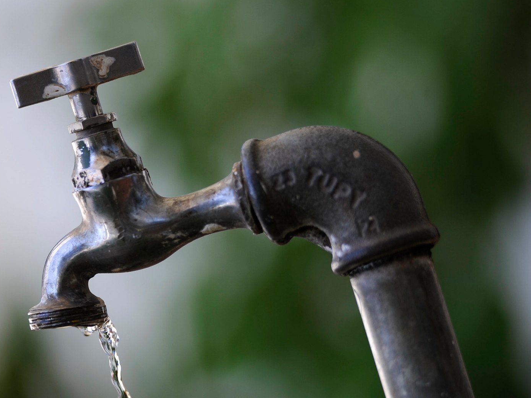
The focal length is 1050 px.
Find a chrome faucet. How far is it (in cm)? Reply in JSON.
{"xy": [117, 195], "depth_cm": 33.8}
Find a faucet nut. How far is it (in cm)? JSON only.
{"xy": [92, 122], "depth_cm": 34.2}
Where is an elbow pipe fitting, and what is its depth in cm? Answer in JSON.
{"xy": [335, 194], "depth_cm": 31.7}
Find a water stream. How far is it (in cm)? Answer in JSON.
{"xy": [124, 395], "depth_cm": 39.5}
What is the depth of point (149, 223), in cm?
33.8
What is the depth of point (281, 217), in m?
0.322
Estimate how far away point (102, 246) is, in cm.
34.3
